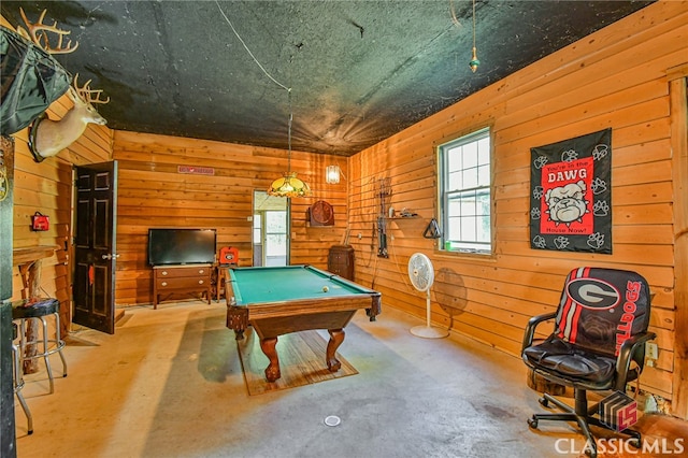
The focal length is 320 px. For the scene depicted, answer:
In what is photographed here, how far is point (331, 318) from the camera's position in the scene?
2.70m

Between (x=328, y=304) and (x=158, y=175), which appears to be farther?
(x=158, y=175)

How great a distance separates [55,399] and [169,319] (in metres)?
2.09

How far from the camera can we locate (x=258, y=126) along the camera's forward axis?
191 inches

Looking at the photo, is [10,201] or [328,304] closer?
[10,201]

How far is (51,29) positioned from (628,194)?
424 cm

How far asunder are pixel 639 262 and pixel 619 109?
3.81 ft

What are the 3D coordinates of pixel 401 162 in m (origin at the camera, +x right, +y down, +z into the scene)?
(0.91, -1.04, 4.98)

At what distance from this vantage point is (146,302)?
5.22 metres

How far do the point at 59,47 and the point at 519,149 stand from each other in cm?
402

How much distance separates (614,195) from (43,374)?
5.00 m

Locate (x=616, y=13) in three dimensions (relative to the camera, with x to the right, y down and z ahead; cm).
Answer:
(200, -159, 232)

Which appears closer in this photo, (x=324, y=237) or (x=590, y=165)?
(x=590, y=165)

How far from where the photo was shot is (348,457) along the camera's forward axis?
1.79 m

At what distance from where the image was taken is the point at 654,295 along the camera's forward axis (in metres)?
2.21

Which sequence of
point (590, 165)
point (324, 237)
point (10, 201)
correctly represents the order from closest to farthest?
point (10, 201) < point (590, 165) < point (324, 237)

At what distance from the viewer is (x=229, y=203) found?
5781 millimetres

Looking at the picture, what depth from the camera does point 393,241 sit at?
5.16 meters

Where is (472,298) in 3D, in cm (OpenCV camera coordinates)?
(149, 81, 366)

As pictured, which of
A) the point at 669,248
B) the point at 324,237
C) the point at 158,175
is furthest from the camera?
the point at 324,237

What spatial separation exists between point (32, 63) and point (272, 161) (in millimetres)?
4789

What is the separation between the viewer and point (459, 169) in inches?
158

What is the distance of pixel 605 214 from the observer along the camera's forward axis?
2.46 meters
